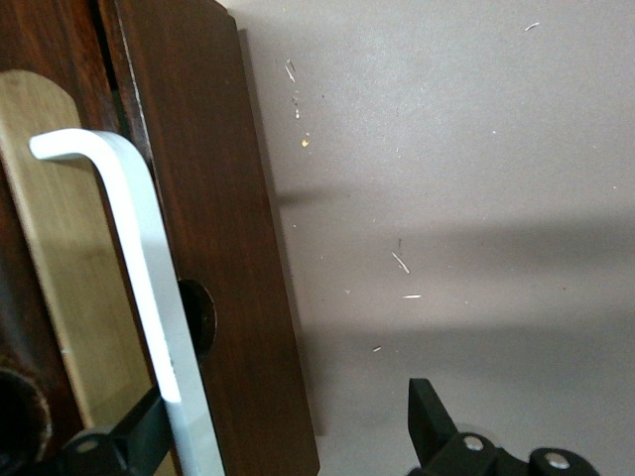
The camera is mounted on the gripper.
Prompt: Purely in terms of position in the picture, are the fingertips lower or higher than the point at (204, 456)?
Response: higher

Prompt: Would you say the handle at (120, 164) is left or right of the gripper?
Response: left

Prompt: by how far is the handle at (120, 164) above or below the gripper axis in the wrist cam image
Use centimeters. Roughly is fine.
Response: 9 up

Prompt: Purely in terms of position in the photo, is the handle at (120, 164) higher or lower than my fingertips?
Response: higher

